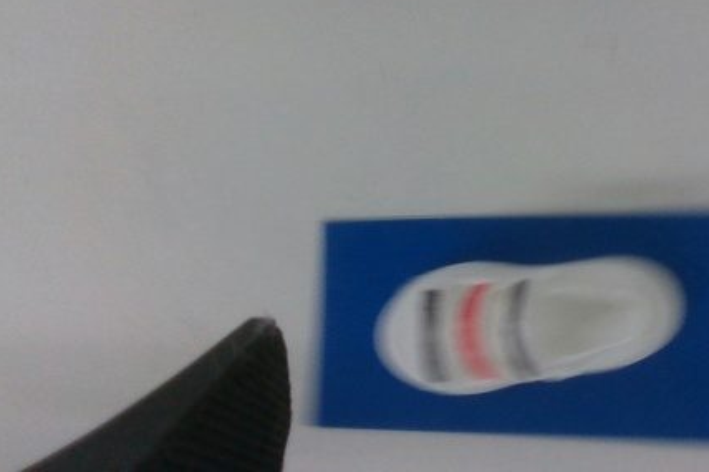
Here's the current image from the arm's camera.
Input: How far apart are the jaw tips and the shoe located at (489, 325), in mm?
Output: My estimate: 205 mm.
